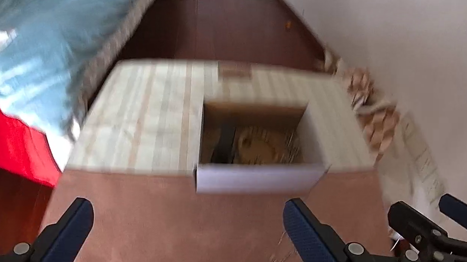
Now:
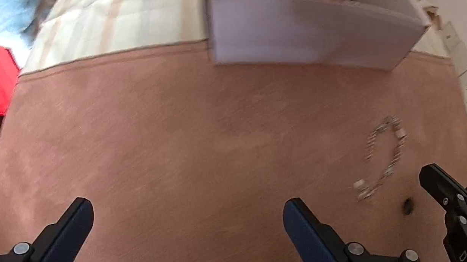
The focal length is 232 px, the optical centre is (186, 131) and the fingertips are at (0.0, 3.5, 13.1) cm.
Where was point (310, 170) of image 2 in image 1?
[241, 250]
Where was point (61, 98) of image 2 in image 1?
[100, 194]
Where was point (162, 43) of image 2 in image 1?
[167, 175]
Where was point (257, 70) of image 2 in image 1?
[219, 196]
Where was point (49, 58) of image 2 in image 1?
[90, 163]
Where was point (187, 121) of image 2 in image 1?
[178, 220]
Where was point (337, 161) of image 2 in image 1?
[259, 245]
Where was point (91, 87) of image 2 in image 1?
[122, 193]
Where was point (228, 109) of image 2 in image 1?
[201, 216]
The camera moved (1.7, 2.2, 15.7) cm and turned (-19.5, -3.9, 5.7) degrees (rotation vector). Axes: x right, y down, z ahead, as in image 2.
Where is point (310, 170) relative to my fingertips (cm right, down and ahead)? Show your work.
Match in image 1: (241, 250)
Lens distortion: noticeable, but triangulation still works here
With the camera's turn undone = (241, 250) rotated by (19.5, 3.9, -5.7) degrees = (259, 157)
Parallax in x = 259 − 310 = -51 px
Pixels from centre = 259 − 186 = 73 px
Depth = (focal length × move right − pixels from centre × move ahead) / parallax = (232 × 1.7 − 73 × 15.7) / (-51) = (394.4 − 1146.1) / (-51) = -751.7 / (-51) = 14.7 cm
Right of the camera ≈ 8.7 cm
Down from the camera ≈ 2.8 cm
From the fingertips = (right, down, depth) − fingertips = (8.7, 2.8, 14.7) − (0.0, 3.5, 13.1) = (8.7, -0.7, 1.6) cm
If I closed now, would that point be between the fingertips? no
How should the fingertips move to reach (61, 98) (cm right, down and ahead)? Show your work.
Match in image 1: (100, 194)
Lens distortion: too large to triangulate
Estimated depth ≈ 19.6 cm
Right of the camera ≈ -11.9 cm
Down from the camera ≈ -3.1 cm
From the fingertips = (right, down, depth) − fingertips = (-11.9, -3.1, 19.6) − (0.0, 3.5, 13.1) = (-11.9, -6.6, 6.5) cm
If I closed now, would that point be between the fingertips? no
